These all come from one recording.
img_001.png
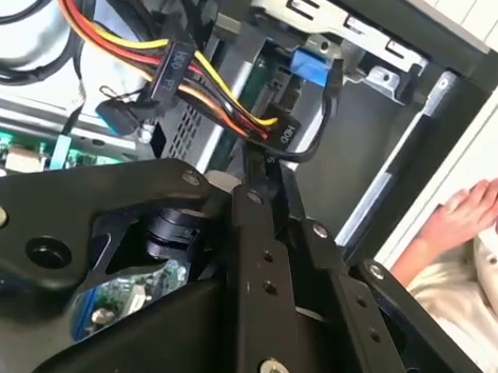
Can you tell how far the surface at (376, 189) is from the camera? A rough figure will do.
20 centimeters
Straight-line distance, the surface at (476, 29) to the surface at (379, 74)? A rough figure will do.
28 centimeters
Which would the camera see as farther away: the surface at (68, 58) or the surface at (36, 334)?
the surface at (68, 58)
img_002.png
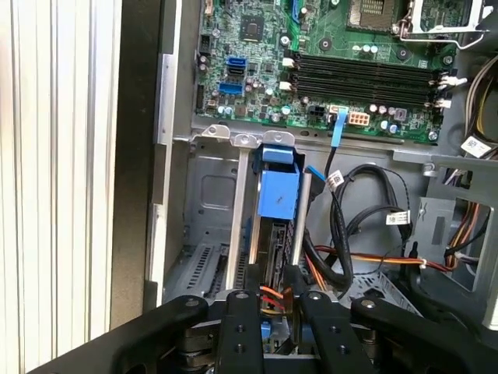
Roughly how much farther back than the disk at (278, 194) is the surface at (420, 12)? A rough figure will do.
11 centimeters
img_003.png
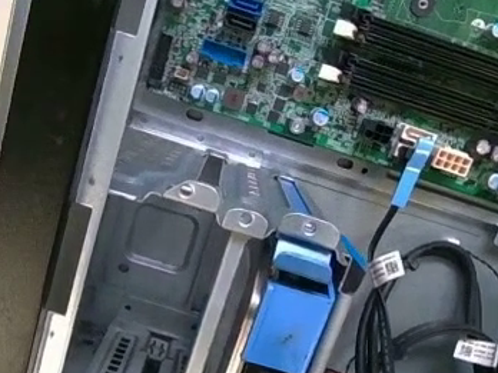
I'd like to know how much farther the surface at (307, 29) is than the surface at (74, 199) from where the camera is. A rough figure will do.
14 centimeters
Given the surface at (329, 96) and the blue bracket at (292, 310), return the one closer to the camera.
the blue bracket at (292, 310)
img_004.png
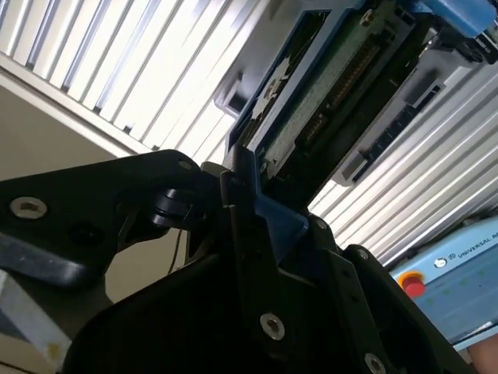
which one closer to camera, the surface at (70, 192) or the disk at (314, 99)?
the surface at (70, 192)
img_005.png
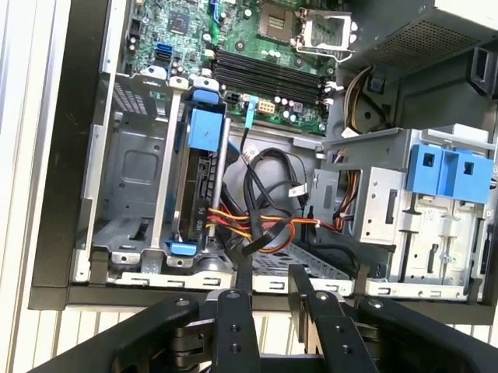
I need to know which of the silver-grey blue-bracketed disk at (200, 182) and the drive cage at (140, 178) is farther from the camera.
the drive cage
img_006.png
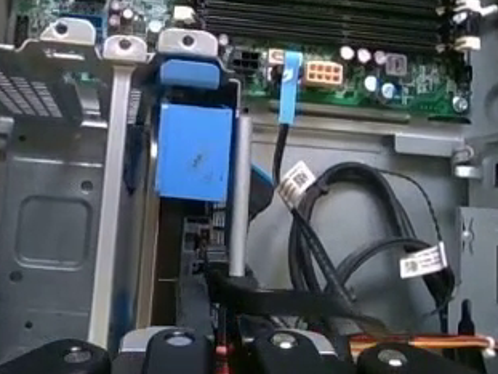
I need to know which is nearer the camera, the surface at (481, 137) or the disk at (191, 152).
the disk at (191, 152)
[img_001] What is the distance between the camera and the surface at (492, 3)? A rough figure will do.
38 centimeters
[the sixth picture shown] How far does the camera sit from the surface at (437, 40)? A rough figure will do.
35 centimeters
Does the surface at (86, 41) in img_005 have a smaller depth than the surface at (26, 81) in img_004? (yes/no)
yes
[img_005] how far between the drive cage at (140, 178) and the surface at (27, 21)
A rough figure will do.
20 centimeters
